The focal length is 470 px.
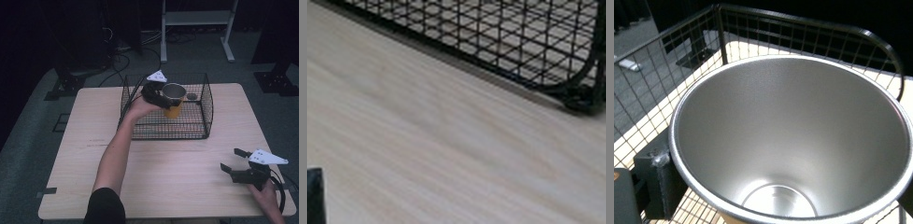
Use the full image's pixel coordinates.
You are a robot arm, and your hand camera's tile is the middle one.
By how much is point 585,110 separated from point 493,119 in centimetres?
4.4

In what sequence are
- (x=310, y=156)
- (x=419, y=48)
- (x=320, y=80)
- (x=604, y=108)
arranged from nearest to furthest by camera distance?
(x=310, y=156) < (x=604, y=108) < (x=320, y=80) < (x=419, y=48)

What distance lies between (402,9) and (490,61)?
0.10 metres

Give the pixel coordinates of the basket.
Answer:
(587,42)

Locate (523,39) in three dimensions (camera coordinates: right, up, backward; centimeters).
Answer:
(3.7, 4.0, -26.6)

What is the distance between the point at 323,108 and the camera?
0.23 metres

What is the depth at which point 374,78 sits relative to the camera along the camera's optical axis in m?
0.25

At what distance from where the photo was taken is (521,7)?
0.32 m

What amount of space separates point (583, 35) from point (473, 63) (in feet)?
0.25

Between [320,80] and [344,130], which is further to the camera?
[320,80]

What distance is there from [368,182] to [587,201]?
86 mm

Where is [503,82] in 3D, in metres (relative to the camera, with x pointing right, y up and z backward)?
(0.025, 0.015, -0.246)

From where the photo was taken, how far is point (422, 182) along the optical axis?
0.18 meters

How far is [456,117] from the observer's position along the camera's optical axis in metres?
0.22

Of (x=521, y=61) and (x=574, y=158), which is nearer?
(x=574, y=158)

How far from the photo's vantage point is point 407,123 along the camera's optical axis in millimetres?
218

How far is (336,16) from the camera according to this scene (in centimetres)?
32.0

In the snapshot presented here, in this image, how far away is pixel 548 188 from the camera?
18.1 cm
